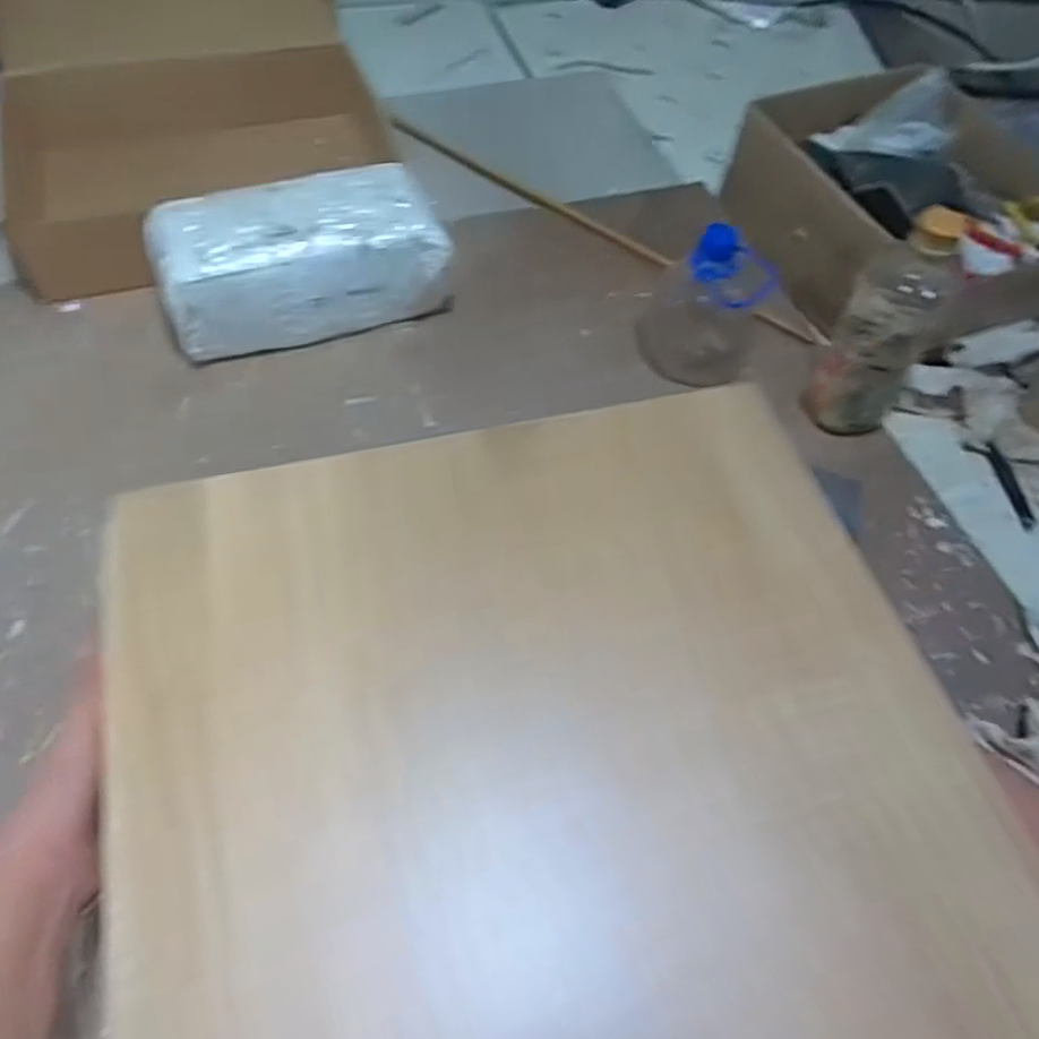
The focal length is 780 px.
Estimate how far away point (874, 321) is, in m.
0.593
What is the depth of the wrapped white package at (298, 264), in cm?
70.1
